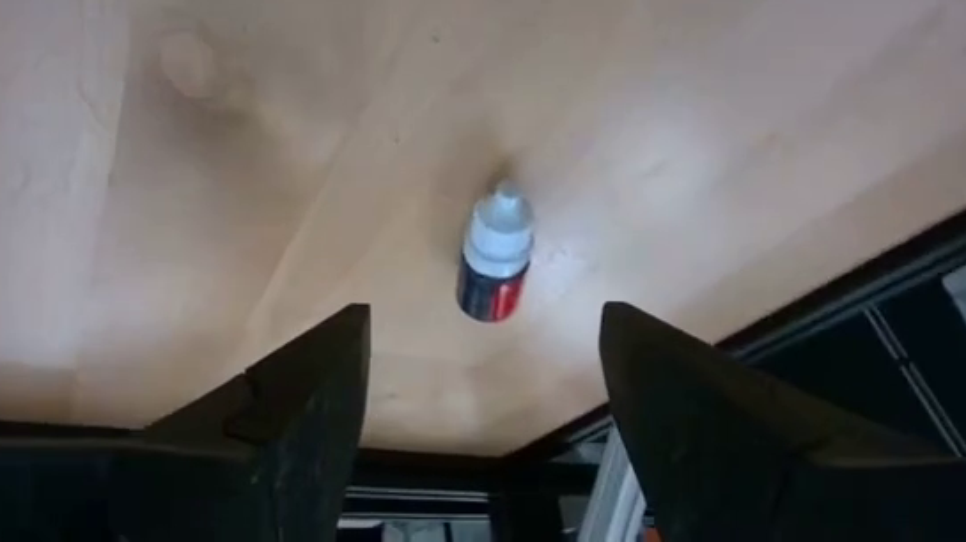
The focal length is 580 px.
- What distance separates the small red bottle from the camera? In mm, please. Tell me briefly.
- Close to 148 mm.
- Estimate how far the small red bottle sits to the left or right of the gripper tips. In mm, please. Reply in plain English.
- 6 mm right to line up with the small red bottle.
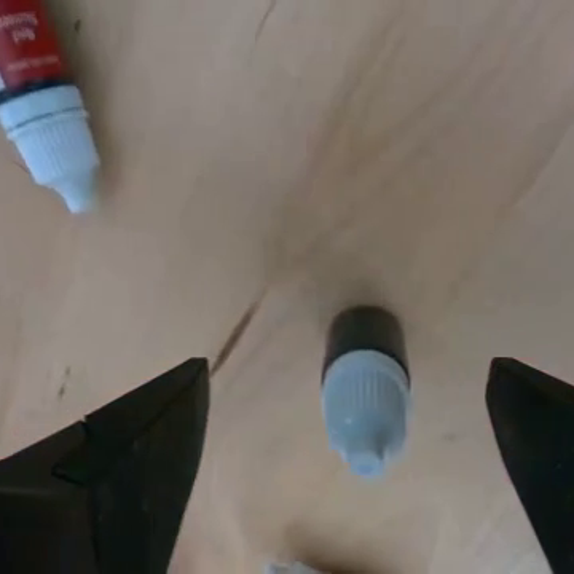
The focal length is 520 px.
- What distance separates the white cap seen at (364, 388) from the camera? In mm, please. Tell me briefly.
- Close to 99 mm.
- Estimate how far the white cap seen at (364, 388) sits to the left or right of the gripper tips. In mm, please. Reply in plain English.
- 5 mm right to line up with the white cap seen at (364, 388).
